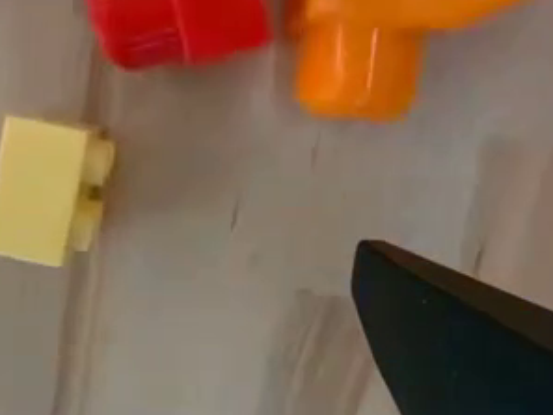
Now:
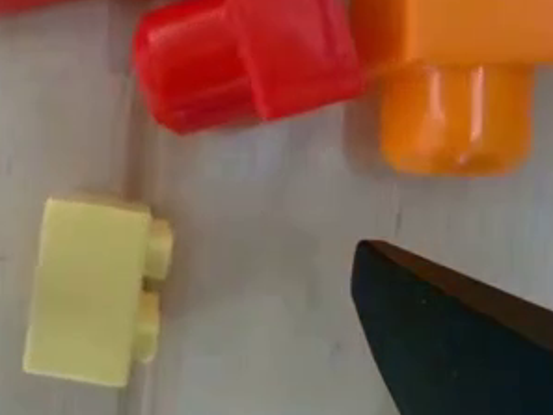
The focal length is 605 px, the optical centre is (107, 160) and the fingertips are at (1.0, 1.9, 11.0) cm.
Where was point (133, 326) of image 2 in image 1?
[68, 220]
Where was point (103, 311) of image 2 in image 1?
[44, 207]
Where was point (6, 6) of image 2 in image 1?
out of view
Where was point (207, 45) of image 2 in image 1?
out of view
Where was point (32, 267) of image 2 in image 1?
out of view
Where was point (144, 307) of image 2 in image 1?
[84, 209]
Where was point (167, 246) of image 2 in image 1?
[104, 159]
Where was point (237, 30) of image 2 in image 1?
out of view
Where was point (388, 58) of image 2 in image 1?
[301, 15]
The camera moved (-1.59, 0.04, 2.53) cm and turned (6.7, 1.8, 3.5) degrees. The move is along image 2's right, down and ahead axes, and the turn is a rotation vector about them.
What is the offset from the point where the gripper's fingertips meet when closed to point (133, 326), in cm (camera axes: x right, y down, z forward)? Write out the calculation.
Same point in image 1: (68, 220)
Lens distortion: small
Corrected for the turn = (68, 220) rotated by (-6.7, -1.8, -3.5) degrees = (54, 296)
Shift in x = 54 - 133 = -79 px
Pixels from centre = 54 - 107 = -53 px
Depth = (focal length * move right - pixels from centre * move ahead) / shift = (605 * (-1.59) - (-53) * 2.53) / (-79) = (-961.95 - (-134.09)) / (-79) = -827.86 / (-79) = 10.5 cm
Right of the camera = (x - centre x) * depth / focal length = (133 - 107) * 10.5 / 605 = 0.5 cm
Down from the camera = (y - centre y) * depth / focal length = (326 - 160) * 10.5 / 605 = 2.9 cm
From the fingertips = (right, down, depth) - fingertips = (0.5, 2.9, 10.5) - (1.0, 1.9, 11.0) = (-0.5, 1.0, -0.5) cm
Between the fingers? yes
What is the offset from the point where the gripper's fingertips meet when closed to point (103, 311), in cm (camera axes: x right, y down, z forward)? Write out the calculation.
Same point in image 1: (44, 207)
Lens distortion: small
Corrected for the turn = (44, 207) rotated by (-6.7, -1.8, -3.5) degrees = (29, 284)
Shift in x = 29 - 103 = -74 px
Pixels from centre = 29 - 107 = -78 px
Depth = (focal length * move right - pixels from centre * move ahead) / shift = (605 * (-1.59) - (-78) * 2.53) / (-74) = (-961.95 - (-197.34)) / (-74) = -764.61 / (-74) = 10.3 cm
Right of the camera = (x - centre x) * depth / focal length = (103 - 107) * 10.3 / 605 = -0.1 cm
Down from the camera = (y - centre y) * depth / focal length = (311 - 160) * 10.3 / 605 = 2.6 cm
From the fingertips = (right, down, depth) - fingertips = (-0.1, 2.6, 10.3) - (1.0, 1.9, 11.0) = (-1.1, 0.7, -0.7) cm
Between the fingers? yes
